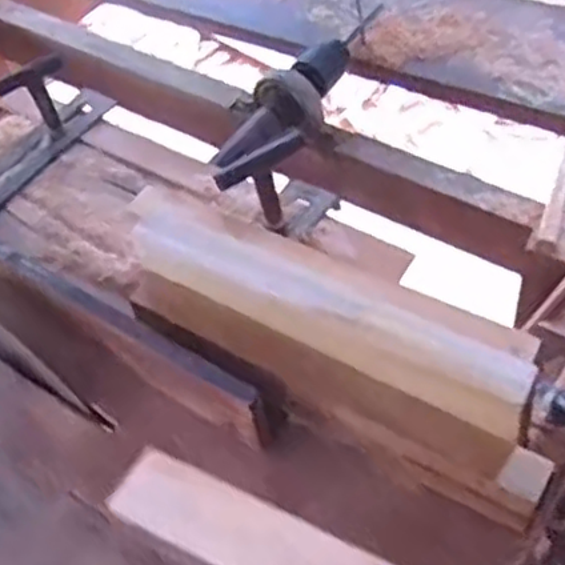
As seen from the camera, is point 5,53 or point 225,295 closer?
point 225,295

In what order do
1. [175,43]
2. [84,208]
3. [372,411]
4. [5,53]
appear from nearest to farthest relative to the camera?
[372,411] → [84,208] → [5,53] → [175,43]

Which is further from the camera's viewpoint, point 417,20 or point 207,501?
point 417,20

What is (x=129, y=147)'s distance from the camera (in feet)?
3.205

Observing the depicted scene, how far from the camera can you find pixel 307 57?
1100mm

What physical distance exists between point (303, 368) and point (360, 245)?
0.194 metres

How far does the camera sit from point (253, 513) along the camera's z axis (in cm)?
62.7

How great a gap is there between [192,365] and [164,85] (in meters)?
0.605

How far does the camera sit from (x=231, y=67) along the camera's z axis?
6.774ft

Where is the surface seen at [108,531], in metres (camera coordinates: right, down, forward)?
(-0.147, 0.209, 0.698)

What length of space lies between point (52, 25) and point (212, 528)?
915mm

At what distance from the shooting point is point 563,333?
2.805ft

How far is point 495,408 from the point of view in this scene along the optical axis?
0.632 metres

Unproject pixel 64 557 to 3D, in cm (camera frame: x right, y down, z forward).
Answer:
(-18.2, 22.9, 69.1)

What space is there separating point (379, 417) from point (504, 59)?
2.003 ft

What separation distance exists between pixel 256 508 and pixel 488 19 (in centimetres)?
83.1

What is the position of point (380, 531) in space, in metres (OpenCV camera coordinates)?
(0.081, 0.206, 0.691)

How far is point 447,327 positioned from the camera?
0.667 meters

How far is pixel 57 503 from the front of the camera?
2.361 feet

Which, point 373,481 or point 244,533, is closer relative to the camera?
point 244,533

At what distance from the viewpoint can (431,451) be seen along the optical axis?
2.195 feet

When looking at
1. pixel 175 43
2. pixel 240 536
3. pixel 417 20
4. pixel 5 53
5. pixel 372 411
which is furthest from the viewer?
pixel 175 43

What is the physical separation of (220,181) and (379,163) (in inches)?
11.83
